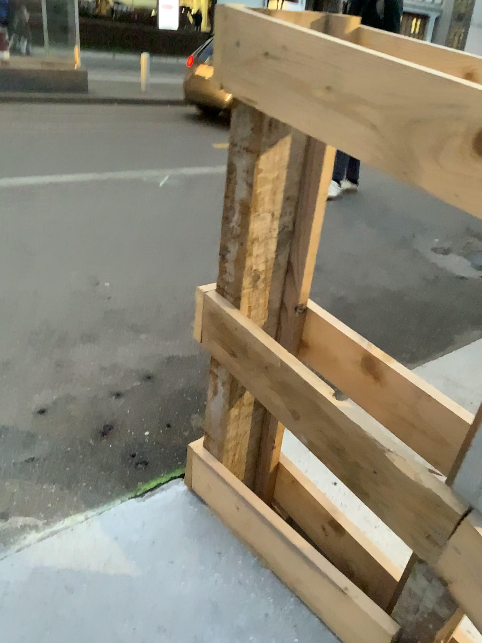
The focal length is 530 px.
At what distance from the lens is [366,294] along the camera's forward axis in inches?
106

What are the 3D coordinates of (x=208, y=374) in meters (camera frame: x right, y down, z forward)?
(-0.07, 0.13, 1.20)

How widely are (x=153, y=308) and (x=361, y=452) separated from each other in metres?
1.65

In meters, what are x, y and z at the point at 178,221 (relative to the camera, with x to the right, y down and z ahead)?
(-0.42, -0.63, 3.58)

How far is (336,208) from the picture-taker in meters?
4.02

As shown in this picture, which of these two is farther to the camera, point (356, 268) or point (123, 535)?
point (356, 268)

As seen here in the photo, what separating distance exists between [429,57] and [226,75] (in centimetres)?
32

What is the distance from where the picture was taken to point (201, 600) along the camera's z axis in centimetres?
109

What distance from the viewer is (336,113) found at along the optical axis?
2.43ft

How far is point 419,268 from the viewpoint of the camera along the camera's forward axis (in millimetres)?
3107

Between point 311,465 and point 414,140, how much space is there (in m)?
1.03

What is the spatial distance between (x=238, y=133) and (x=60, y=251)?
226 cm

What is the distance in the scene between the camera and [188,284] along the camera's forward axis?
2.70 meters

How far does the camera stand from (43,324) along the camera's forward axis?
2186 millimetres

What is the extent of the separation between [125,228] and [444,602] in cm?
293

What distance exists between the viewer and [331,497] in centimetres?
143

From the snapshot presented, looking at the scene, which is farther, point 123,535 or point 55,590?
point 123,535

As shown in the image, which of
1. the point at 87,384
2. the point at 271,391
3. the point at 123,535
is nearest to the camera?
the point at 271,391

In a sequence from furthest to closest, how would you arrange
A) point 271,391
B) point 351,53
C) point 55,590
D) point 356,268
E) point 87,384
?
point 356,268 → point 87,384 → point 55,590 → point 271,391 → point 351,53

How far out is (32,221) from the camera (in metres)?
3.44

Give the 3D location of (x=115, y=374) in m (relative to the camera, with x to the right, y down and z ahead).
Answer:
(-0.44, 0.21, 1.86)

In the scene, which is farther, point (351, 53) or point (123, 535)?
point (123, 535)

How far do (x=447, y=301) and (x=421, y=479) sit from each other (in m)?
2.05
